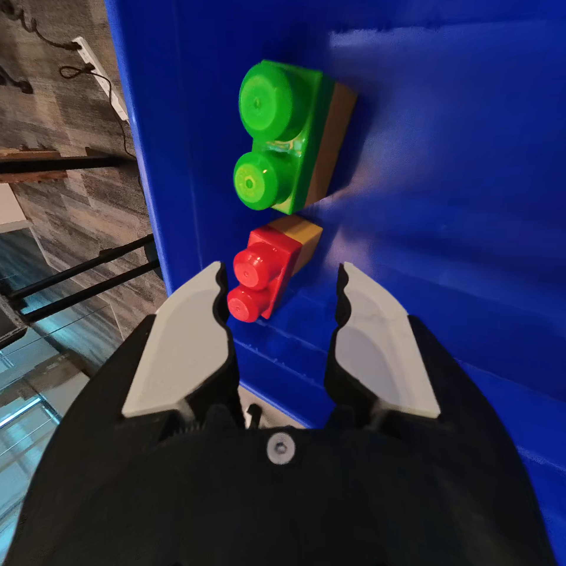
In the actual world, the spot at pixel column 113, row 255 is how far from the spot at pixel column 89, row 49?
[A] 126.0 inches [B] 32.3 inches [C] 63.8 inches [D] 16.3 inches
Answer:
[B]
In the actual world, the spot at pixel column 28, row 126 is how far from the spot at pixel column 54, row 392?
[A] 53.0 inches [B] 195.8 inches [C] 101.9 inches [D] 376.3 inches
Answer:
[B]
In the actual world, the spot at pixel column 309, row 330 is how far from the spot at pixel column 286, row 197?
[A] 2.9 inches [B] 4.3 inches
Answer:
[B]
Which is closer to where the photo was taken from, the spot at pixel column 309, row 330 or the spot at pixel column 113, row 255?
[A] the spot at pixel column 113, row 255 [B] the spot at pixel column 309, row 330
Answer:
[B]
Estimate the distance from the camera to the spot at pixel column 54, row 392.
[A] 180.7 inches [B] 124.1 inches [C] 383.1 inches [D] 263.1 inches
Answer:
[A]
